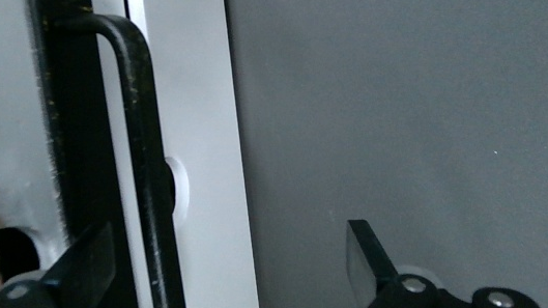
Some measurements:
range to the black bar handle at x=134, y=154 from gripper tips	0.056 m
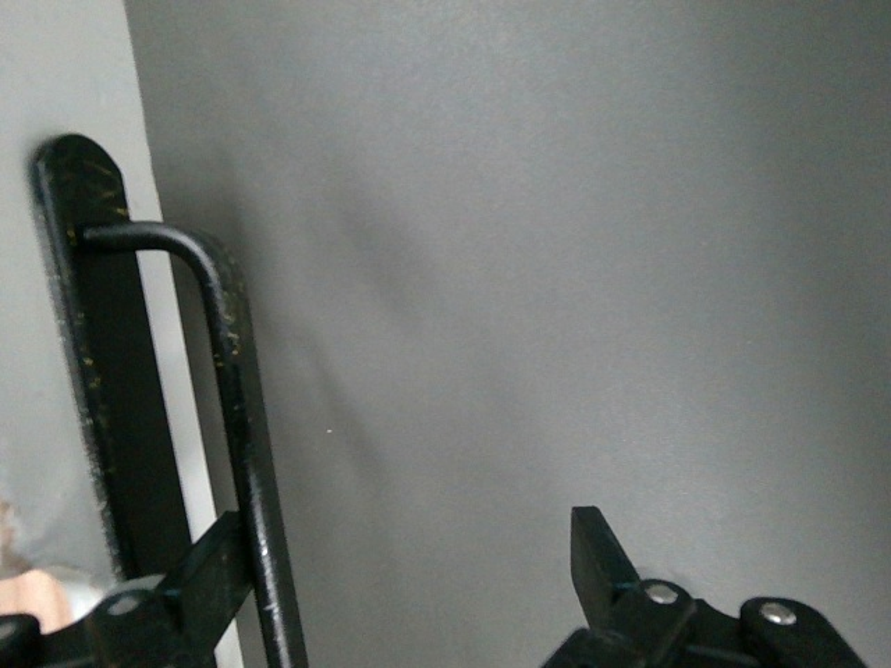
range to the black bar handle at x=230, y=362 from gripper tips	0.079 m
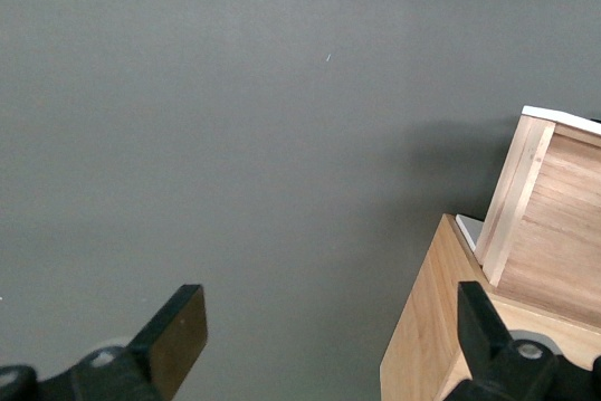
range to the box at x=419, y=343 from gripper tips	0.384 m
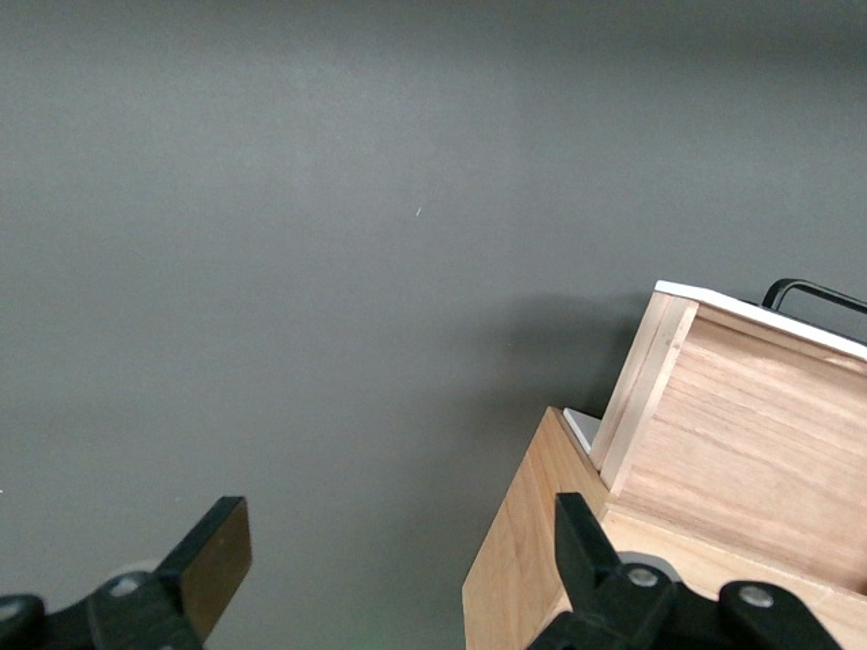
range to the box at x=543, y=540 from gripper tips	0.343 m
